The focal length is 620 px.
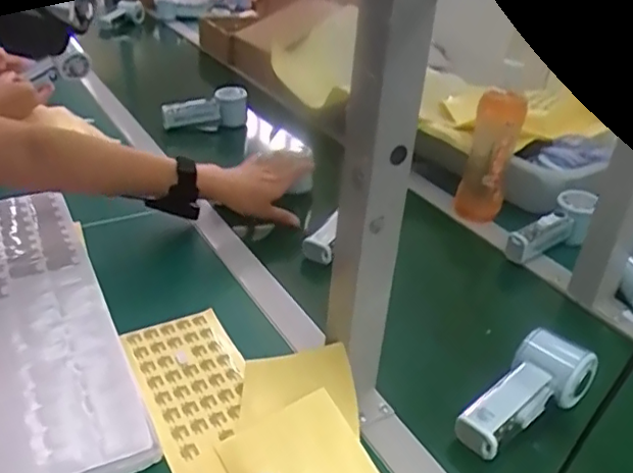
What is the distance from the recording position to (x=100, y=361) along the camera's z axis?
574 mm

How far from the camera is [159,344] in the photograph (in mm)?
621

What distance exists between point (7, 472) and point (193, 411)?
15.0cm

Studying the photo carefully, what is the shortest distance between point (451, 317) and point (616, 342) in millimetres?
296

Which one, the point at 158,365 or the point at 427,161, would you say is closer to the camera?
the point at 158,365

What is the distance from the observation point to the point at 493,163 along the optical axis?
2.824 ft

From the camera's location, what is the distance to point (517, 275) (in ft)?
2.745

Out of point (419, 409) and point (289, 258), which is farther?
point (419, 409)

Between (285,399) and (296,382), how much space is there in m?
0.017

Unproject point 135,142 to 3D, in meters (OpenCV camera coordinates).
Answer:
(-0.489, -0.255, 1.686)

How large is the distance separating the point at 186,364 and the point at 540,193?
57.7cm

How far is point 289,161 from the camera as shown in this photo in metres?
0.871

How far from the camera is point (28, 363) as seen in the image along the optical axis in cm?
57.1

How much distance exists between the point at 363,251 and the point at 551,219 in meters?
0.433

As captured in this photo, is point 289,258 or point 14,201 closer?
point 14,201

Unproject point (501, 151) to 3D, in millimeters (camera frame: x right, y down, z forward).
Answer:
(254, -117, 856)

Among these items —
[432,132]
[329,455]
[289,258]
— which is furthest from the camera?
[432,132]

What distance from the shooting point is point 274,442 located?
51.9cm

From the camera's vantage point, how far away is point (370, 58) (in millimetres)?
427

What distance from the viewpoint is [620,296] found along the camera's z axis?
2.416 ft

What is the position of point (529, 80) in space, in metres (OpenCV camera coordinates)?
(0.406, -0.299, 1.192)

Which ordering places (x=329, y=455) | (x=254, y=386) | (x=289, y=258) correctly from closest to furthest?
(x=329, y=455) < (x=254, y=386) < (x=289, y=258)

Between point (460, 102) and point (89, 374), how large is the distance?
864 mm
